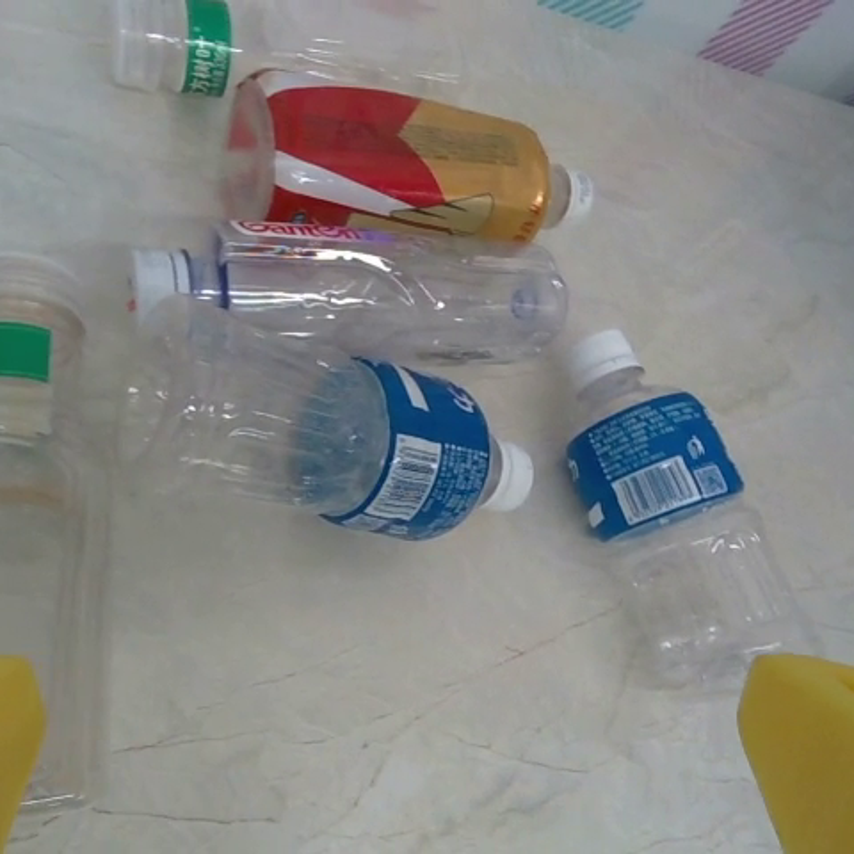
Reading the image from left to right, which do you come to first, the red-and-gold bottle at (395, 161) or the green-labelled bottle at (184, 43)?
the green-labelled bottle
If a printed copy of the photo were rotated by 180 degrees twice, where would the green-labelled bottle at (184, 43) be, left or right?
left
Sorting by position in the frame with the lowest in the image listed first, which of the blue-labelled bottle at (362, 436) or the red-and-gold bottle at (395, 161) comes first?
the blue-labelled bottle
